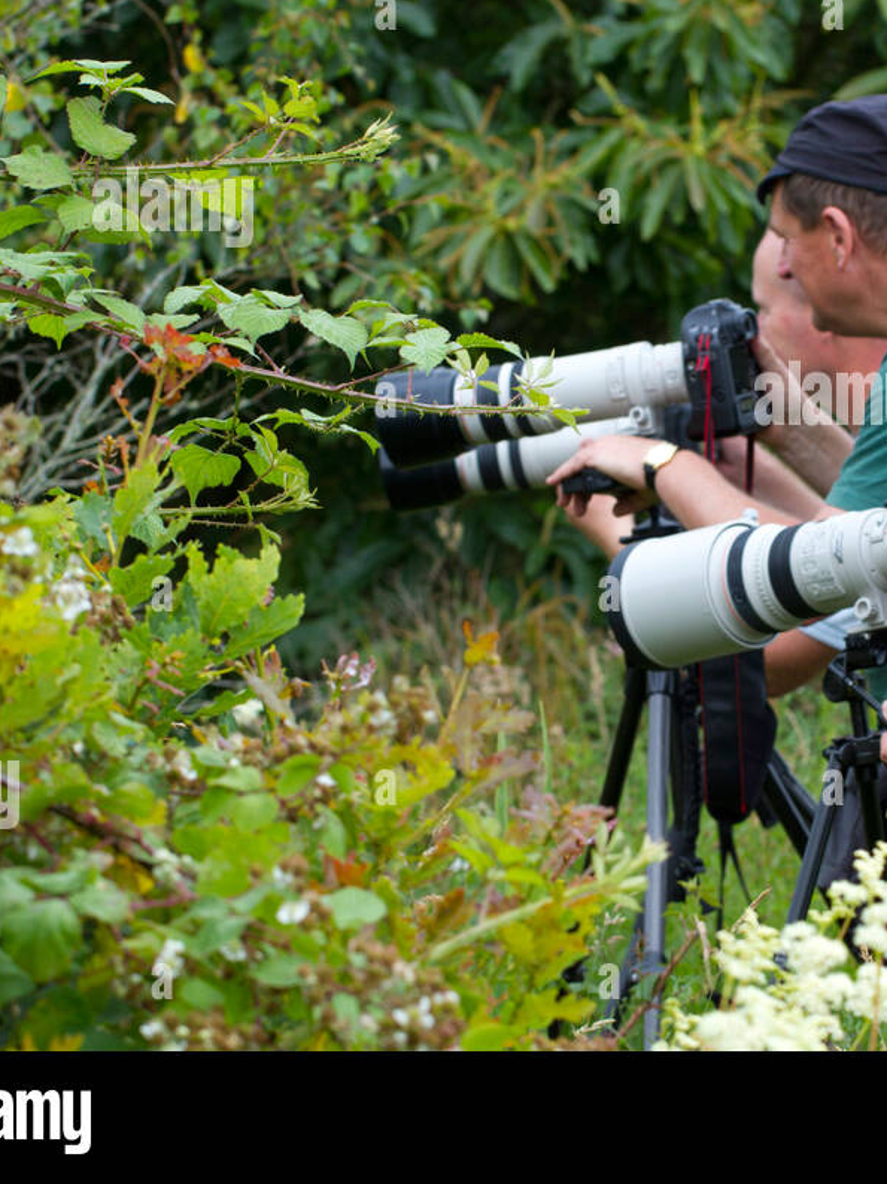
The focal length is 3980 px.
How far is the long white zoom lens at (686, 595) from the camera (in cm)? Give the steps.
Opposite edges: (747, 524), (626, 659)
True size ≈ 27.4 cm
Apparent size = √((747 - 626)² + (659 - 524)²) = 181 px
Depth = focal length · true size / apparent size = 3980 · 27.4 / 181 = 602.5 cm
